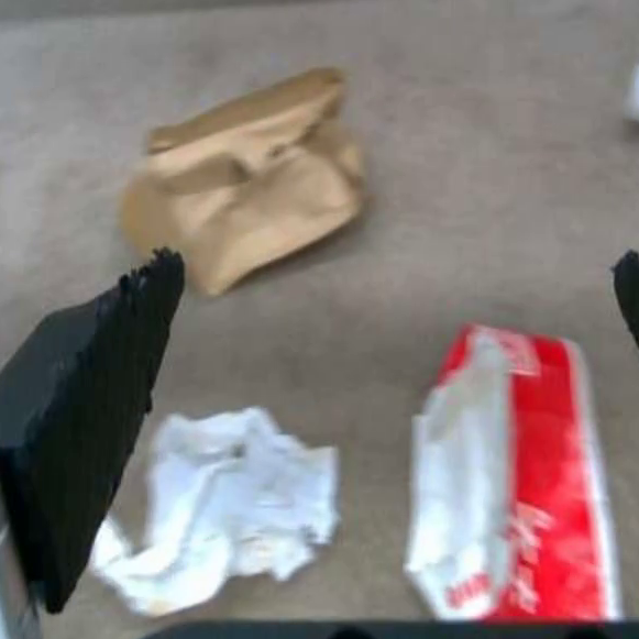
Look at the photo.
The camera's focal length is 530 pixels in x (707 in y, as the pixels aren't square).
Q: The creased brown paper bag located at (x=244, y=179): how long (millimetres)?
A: around 167mm
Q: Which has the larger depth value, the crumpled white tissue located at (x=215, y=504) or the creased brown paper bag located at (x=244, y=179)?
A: the creased brown paper bag
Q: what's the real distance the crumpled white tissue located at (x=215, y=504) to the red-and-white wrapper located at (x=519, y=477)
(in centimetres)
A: around 16.0cm
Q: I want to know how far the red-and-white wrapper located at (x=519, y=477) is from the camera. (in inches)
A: around 10.6in
